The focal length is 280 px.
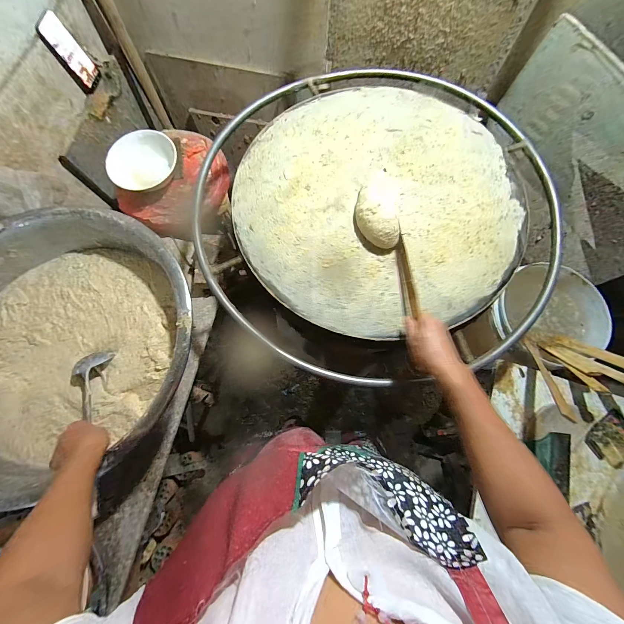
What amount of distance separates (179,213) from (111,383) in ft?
1.614

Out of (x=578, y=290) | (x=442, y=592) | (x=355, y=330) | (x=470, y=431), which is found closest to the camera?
(x=442, y=592)

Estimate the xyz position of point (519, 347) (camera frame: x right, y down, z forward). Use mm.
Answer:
(523, 89, 710)

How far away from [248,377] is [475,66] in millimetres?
1380

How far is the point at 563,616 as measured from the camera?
0.667 ft

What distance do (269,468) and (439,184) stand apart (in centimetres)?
65.8

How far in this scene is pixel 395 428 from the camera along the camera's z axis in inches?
49.19

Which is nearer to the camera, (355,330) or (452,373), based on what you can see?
(452,373)

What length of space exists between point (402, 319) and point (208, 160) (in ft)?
1.889

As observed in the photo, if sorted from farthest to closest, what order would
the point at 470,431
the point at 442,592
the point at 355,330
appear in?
the point at 355,330 > the point at 470,431 > the point at 442,592

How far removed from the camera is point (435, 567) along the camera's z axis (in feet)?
0.658

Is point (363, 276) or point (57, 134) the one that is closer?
point (363, 276)

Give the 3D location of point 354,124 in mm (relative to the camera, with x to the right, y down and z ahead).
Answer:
(103, -453, 679)

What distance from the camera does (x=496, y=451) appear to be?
14.07 inches

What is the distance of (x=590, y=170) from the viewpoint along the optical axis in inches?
28.82

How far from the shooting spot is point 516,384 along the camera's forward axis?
0.677 metres

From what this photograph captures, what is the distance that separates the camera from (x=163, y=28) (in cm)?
87.2

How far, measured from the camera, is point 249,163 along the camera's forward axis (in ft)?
2.153

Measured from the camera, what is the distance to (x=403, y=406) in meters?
1.239

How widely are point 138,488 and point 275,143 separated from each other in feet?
2.856

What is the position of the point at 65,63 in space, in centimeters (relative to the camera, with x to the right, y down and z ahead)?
(-67.6, -68.0, 77.1)

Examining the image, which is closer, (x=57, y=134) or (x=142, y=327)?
(x=142, y=327)

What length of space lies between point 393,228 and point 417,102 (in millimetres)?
413
